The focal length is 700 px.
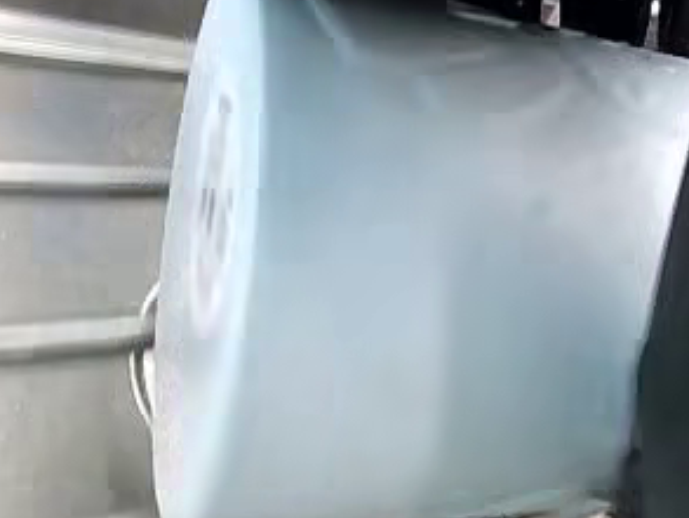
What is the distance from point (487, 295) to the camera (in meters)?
0.07

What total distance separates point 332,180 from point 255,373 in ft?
0.07

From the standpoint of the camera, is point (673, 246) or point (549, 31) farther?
point (549, 31)

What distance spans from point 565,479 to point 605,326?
18mm

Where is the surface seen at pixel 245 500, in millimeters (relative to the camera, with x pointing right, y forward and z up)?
(-9, 78, -24)

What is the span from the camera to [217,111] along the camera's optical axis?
8.5cm

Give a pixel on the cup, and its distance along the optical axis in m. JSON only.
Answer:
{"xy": [415, 316], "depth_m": 0.074}

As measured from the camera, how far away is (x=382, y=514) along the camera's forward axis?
8.0cm

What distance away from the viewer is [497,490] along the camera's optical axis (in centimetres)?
7.9

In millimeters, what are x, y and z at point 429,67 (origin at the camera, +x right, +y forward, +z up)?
(9, 77, 22)

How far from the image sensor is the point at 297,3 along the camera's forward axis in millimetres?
77

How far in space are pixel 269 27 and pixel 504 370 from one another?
1.74 inches

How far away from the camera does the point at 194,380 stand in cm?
8.4

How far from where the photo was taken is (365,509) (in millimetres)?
78

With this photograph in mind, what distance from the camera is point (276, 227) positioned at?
0.235ft
